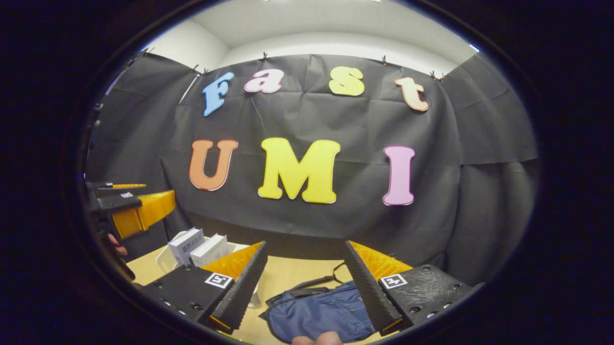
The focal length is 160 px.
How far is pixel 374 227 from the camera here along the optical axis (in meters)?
0.65

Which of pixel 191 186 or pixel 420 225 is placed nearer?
pixel 420 225

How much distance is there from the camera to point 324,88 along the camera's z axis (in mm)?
675

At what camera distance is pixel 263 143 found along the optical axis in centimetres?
70.8

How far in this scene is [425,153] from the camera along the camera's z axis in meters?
0.59

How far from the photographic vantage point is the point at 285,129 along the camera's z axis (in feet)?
2.27

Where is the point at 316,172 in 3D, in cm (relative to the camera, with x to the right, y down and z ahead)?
(5.6, -7.6, 67.7)

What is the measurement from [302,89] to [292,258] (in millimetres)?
989

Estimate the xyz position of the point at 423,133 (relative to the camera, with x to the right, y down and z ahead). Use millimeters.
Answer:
(613, -315, 594)

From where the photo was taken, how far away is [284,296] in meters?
0.43

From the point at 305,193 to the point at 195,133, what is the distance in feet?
2.54

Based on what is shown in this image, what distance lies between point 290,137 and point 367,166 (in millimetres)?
370

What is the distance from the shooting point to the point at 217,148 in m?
0.72

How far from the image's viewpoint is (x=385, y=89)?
2.069 ft

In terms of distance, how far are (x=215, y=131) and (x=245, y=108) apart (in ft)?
0.71
